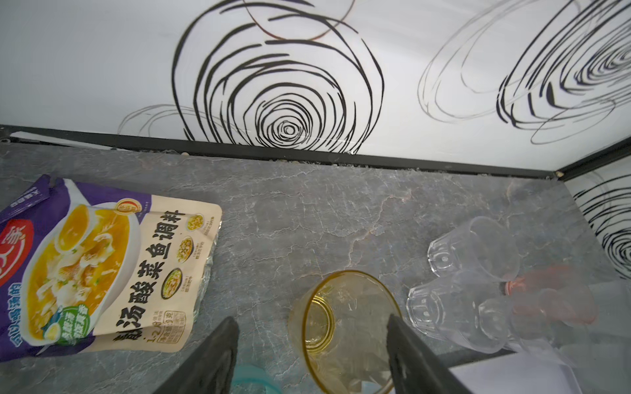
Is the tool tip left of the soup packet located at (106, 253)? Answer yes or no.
no
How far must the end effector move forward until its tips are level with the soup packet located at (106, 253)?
12.6 centimeters
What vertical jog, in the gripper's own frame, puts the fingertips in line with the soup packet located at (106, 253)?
6.9 centimeters down
